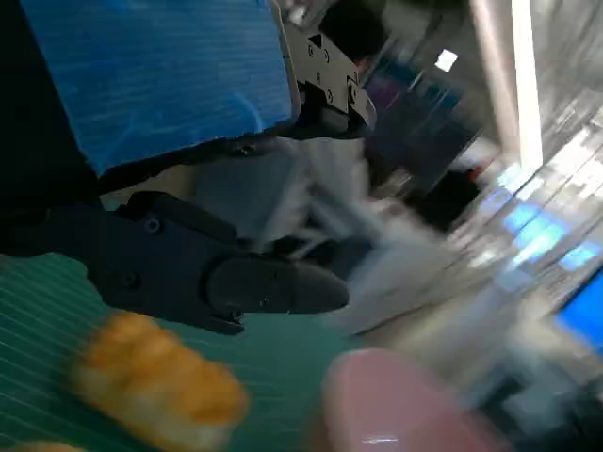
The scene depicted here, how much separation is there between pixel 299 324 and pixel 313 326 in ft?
0.11

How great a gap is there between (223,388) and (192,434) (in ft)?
0.13

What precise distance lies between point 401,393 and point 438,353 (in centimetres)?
209.5

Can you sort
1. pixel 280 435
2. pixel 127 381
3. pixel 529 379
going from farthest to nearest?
pixel 529 379 → pixel 280 435 → pixel 127 381

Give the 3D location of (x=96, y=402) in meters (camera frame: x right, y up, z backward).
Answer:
(-0.126, -0.108, -0.227)

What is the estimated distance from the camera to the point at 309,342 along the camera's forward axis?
1.592 feet

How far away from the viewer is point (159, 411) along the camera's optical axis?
23.0cm

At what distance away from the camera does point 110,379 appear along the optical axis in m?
0.23

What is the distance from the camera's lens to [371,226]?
4.817 feet

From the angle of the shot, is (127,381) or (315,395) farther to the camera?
(315,395)

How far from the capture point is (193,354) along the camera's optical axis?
0.27 metres

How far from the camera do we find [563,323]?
99.4cm

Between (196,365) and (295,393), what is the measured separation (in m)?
0.15

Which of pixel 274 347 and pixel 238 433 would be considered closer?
pixel 238 433

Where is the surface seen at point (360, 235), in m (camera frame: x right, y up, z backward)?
(0.242, -0.030, -1.494)

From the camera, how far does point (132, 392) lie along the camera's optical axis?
0.738 ft

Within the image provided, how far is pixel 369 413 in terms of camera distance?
1.072 ft

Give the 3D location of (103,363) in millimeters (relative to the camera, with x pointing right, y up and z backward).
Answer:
(-122, -83, -227)

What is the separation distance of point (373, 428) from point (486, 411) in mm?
896

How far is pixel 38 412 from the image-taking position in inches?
8.43

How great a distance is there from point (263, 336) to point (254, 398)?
9.6cm

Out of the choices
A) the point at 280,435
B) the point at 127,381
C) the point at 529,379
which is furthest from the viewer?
the point at 529,379
